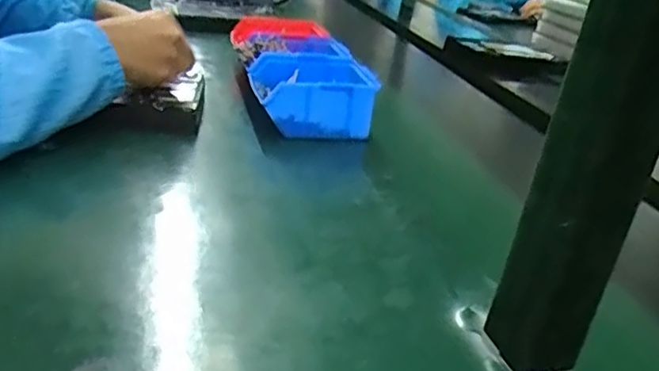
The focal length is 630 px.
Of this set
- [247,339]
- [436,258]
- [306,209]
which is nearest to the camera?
[247,339]

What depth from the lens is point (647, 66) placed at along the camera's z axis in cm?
29.7

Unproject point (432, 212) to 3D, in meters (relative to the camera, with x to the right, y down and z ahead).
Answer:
(0.092, 0.024, 0.565)

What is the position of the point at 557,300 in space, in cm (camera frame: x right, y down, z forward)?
(12.4, 6.3, 34.6)

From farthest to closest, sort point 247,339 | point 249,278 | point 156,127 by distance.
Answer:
point 156,127 > point 249,278 > point 247,339

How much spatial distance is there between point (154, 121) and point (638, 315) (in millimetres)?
490

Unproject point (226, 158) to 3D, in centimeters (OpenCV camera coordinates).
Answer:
(-10.2, -2.6, 63.1)

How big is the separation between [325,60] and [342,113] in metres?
0.11

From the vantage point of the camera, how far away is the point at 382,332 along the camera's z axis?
406 mm

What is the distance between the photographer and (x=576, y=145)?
32.3 cm

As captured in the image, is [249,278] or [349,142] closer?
[249,278]

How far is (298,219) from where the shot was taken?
526mm

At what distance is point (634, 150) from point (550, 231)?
59 mm

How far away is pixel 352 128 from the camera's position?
0.70 meters

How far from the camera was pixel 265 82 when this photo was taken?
0.76 m

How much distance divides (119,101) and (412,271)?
34.7 cm

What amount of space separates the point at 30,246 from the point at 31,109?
0.12m

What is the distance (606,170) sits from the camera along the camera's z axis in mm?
319

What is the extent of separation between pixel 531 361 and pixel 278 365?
145 millimetres

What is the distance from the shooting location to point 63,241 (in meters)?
0.54

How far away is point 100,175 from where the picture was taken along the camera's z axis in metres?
0.60

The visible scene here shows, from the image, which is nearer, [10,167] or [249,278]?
[249,278]

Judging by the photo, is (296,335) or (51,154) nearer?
(296,335)
